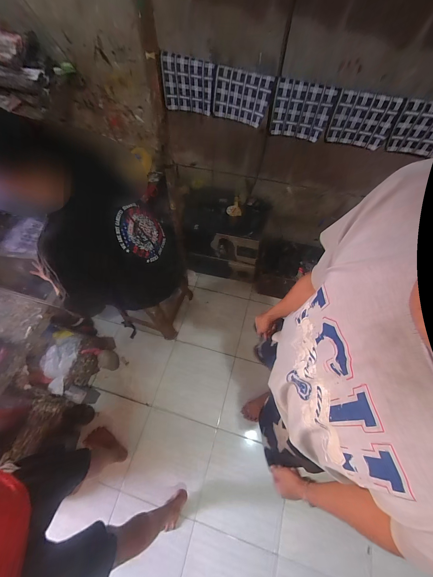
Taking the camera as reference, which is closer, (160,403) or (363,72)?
(363,72)

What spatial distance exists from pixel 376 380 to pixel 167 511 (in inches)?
48.43

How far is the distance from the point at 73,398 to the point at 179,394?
58.5 cm

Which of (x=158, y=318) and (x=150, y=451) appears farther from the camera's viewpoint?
(x=158, y=318)

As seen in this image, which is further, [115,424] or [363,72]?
[115,424]

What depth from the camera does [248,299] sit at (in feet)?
5.66

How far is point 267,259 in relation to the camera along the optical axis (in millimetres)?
1700

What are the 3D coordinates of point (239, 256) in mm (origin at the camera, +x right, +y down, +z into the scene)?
(150, -212, 1545)

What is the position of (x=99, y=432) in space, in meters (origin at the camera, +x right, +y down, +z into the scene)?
(-0.673, 0.830, 1.346)

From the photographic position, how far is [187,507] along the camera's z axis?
3.954 ft

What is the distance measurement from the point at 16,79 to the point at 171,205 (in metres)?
0.84

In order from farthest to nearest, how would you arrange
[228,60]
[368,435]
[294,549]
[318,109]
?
[294,549]
[228,60]
[318,109]
[368,435]

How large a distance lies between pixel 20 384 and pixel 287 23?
164.0cm

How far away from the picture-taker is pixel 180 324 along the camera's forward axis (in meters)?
1.63

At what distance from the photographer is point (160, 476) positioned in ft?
4.13

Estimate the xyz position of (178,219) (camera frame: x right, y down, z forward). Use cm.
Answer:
(-21.5, -38.8, 132.0)

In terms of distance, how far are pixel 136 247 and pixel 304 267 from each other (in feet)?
4.25

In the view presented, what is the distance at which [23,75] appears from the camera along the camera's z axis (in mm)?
1053

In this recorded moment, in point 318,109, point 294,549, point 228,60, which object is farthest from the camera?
point 294,549

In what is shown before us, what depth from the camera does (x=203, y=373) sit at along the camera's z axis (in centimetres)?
152.8

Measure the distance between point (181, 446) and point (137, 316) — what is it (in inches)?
32.63

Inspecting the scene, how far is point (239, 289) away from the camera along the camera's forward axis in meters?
1.77

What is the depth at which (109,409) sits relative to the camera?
1441 millimetres
